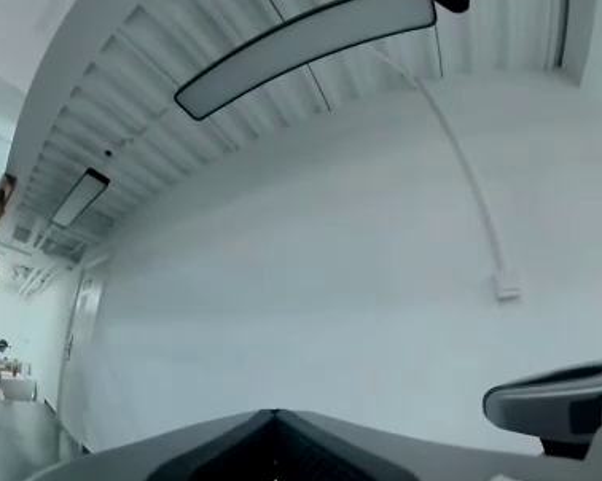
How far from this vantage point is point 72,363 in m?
1.834

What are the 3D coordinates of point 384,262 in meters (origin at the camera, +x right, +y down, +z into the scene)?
(0.325, 0.077, 0.917)

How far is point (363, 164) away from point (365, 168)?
0.082 ft

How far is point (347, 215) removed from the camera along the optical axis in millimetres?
1083

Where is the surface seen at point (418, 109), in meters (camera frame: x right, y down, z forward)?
(0.620, -0.714, 1.201)

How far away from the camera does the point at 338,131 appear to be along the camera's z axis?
136.9 cm

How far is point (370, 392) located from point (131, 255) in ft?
7.307

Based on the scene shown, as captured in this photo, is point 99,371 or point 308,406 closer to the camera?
point 308,406

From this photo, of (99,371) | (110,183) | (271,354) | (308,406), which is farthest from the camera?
(110,183)

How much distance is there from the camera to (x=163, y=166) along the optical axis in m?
1.886

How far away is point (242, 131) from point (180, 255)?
0.975 meters

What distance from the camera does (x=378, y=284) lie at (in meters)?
0.886

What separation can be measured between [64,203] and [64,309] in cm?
214.9

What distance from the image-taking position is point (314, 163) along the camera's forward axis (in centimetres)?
133.0

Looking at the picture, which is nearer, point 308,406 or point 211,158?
point 308,406

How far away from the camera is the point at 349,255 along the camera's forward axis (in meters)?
0.992

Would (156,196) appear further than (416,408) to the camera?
Yes

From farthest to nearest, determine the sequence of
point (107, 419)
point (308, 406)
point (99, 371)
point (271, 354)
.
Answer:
point (99, 371), point (107, 419), point (271, 354), point (308, 406)

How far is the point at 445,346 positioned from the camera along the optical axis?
0.685 m

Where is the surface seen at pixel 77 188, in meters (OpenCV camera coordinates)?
(-1.785, -0.519, 1.514)

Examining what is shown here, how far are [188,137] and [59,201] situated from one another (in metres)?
2.018

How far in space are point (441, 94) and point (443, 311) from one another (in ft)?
3.791

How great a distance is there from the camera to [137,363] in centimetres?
128.2
